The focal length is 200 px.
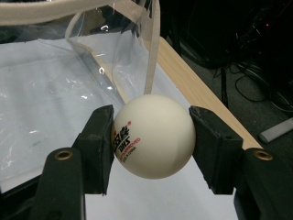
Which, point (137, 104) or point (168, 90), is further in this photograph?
point (168, 90)

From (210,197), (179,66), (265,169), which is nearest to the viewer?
(265,169)

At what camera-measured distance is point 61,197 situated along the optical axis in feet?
0.165

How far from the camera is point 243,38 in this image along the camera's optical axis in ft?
5.523

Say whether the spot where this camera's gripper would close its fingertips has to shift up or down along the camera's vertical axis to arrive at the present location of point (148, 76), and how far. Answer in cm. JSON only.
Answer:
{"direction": "up", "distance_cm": 5.0}

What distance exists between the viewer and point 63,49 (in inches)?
15.26

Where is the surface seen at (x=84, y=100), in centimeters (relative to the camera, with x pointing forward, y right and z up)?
(33.5, -10.6, 1.6)

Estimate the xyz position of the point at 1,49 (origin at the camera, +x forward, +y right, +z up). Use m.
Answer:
(0.349, -0.267, 0.112)

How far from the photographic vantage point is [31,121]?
286 mm

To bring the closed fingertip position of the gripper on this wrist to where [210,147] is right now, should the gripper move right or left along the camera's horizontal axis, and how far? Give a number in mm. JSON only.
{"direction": "right", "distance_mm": 22}

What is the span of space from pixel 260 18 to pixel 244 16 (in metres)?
0.318

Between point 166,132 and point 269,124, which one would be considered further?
point 269,124

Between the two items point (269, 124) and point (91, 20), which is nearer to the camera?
point (91, 20)

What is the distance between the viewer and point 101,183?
2.93 inches

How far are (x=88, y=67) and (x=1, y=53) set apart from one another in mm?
155

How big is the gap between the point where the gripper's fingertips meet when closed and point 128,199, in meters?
0.183

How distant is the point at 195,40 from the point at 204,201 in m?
1.468

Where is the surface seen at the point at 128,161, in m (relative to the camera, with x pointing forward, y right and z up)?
(0.084, -0.008, -0.022)

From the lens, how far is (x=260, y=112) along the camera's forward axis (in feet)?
4.743

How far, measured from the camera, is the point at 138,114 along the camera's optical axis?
8.6cm

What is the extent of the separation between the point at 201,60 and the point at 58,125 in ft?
4.837

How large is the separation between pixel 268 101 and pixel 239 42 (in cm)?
51.4

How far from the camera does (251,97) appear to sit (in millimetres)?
1518

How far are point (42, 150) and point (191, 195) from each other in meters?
0.215

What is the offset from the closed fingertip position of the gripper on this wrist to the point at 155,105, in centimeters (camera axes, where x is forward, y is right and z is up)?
(-2.4, 0.2, 0.8)

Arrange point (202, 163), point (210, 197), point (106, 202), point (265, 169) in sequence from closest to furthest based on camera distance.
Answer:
point (265, 169)
point (202, 163)
point (106, 202)
point (210, 197)

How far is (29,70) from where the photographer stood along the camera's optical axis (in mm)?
343
